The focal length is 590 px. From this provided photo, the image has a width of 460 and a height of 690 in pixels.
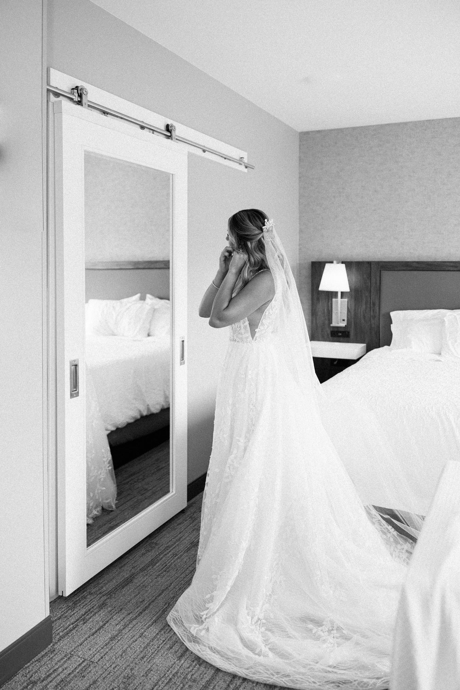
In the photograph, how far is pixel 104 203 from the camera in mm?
2713

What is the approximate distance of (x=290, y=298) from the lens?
2693 mm

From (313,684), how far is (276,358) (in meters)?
1.27

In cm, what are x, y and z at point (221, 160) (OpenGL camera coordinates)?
(-5, 124, -395)

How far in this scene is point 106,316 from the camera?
2.79 meters

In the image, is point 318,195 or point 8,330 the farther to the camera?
point 318,195

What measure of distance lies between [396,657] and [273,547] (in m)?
1.06

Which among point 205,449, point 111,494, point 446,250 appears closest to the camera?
point 111,494

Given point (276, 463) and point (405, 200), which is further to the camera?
point (405, 200)

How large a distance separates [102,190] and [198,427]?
1708mm

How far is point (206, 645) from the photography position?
218 centimetres

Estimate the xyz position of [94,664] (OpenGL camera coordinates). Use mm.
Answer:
(-493, -1168, -2145)

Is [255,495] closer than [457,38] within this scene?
Yes

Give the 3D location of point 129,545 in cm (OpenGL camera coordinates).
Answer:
(-52, -103, -301)

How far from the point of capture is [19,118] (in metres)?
2.05

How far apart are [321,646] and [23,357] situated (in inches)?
58.2

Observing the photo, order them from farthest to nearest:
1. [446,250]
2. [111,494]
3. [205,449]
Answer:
[446,250], [205,449], [111,494]

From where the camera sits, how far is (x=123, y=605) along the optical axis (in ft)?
8.29

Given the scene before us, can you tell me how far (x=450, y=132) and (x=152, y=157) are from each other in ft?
9.84

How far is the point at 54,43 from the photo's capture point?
248cm

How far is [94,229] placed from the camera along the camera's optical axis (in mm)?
2650

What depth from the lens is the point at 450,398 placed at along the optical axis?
10.5ft

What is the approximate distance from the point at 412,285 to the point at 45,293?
144 inches
